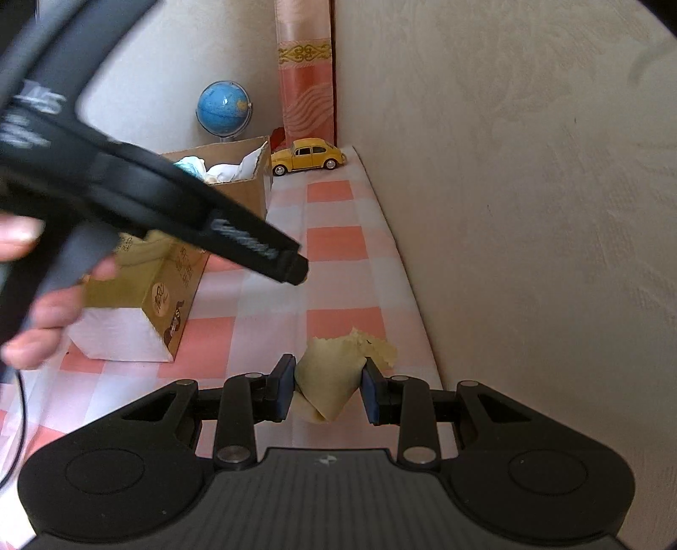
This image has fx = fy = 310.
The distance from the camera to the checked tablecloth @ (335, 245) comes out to 29.5 centimetres.
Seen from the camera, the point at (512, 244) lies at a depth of 11.5 centimetres.
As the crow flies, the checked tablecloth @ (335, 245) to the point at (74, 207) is 23.6 centimetres.
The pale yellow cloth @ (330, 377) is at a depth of 13.0 centimetres.
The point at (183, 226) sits 8.7 centimetres from the camera.
